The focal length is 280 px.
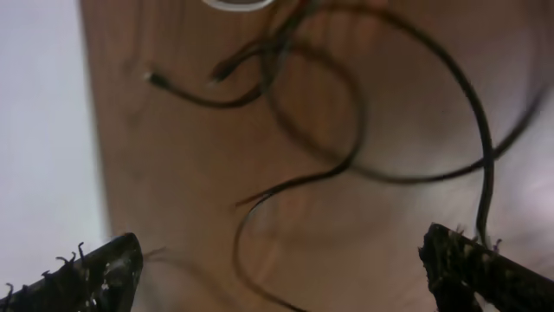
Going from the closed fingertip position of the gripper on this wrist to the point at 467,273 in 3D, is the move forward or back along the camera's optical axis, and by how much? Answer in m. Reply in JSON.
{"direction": "back", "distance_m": 0.021}

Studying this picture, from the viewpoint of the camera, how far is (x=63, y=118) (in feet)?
1.313

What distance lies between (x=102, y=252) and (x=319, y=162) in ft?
0.846

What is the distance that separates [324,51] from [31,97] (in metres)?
0.362

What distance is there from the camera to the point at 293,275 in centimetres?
41.2

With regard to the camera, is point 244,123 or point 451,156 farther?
point 244,123

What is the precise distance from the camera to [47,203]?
435 millimetres

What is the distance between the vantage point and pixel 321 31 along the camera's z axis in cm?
25.5

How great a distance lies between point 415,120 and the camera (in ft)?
0.847

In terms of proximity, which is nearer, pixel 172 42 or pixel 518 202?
pixel 518 202

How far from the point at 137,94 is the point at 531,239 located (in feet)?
1.543

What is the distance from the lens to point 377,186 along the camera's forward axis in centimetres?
30.1

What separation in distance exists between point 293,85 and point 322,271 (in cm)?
25.7

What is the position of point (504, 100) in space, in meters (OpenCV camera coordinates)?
(0.187, -0.044, 0.226)

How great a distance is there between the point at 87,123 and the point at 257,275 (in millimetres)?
358

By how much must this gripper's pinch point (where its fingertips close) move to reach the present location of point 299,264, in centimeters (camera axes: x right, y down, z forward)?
(3.6, 12.1, 30.2)

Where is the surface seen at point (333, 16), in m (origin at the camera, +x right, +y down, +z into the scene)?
(0.052, -0.121, 0.246)

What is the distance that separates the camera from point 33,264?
1.516 feet

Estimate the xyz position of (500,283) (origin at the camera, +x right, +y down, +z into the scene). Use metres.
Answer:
(0.051, 0.029, 0.063)

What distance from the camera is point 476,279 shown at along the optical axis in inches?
2.76

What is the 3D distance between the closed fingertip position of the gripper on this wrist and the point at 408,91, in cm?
21.6

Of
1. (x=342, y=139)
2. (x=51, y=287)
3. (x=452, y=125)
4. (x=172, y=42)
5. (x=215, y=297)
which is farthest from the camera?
(x=215, y=297)

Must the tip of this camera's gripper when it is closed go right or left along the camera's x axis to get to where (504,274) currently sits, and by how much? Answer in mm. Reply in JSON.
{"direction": "right", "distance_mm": 54}

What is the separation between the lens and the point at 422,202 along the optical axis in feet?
0.950

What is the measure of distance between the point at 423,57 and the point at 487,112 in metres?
0.071

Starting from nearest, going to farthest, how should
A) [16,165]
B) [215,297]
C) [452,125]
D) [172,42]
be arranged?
1. [452,125]
2. [172,42]
3. [16,165]
4. [215,297]

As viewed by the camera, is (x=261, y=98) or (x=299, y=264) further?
(x=299, y=264)
